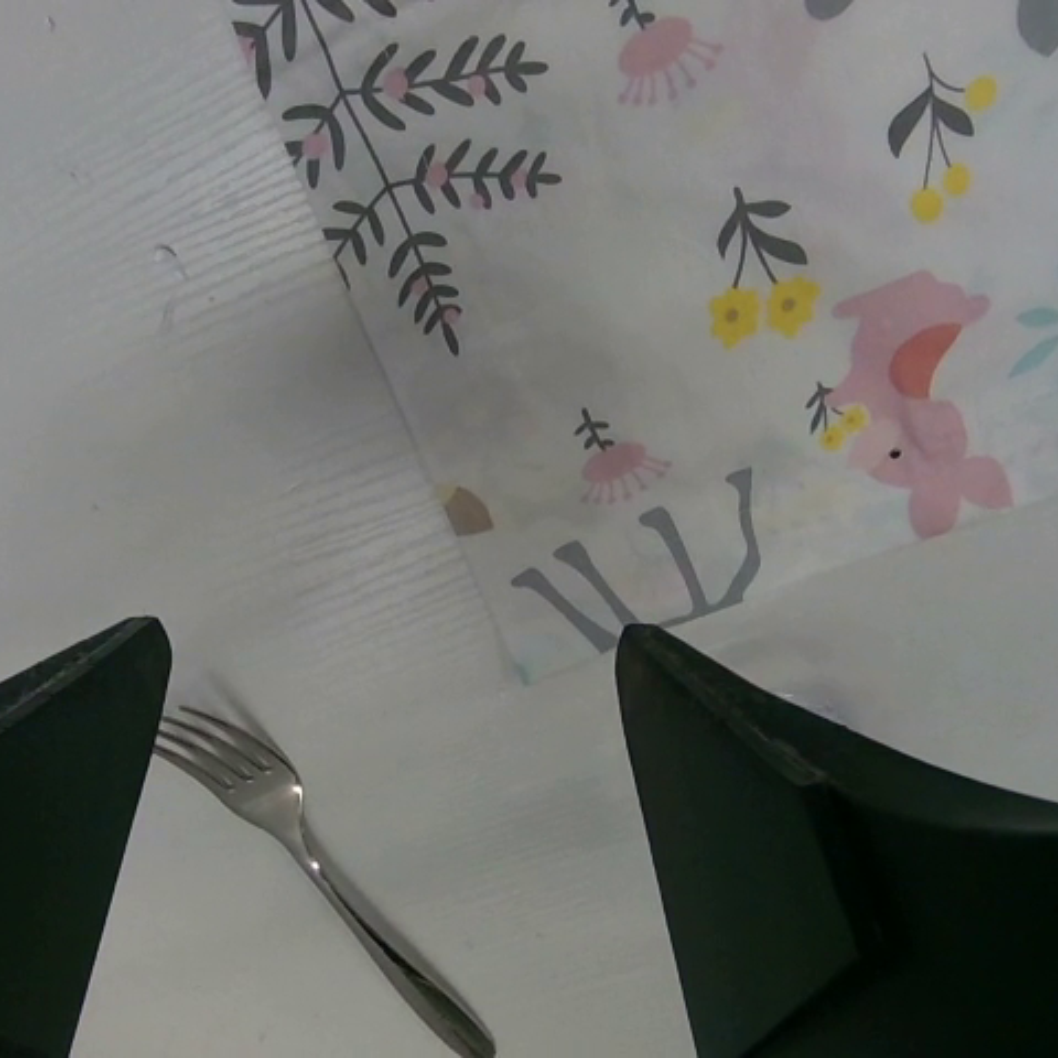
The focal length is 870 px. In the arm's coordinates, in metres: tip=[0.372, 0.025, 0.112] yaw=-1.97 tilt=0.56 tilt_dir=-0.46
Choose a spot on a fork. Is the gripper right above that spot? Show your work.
Fork: at (311, 871)
Going straight down, the gripper lands at: (392, 496)
Gap right in the picture ≈ -0.027 m
Gap up in the picture ≈ -0.132 m
Picture right, in the arm's axes = (cos(yaw), sin(yaw)) = (cos(-1.97), sin(-1.97)) = (-0.389, -0.921)
Picture up, in the arm's axes = (-sin(yaw), cos(yaw)) = (0.921, -0.389)
Move = gap right · picture right + gap up · picture up = -0.027 · (-0.389, -0.921) + (-0.132) · (0.921, -0.389) = (-0.111, 0.076) m
New position = tip + move = (0.372, 0.025) + (-0.111, 0.076) = (0.261, 0.101) m
Length of the move = √((-0.111)² + 0.076²) = 0.135 m
Lined up (within 0.02 m)? 0.135 ≥ 0.02, so no
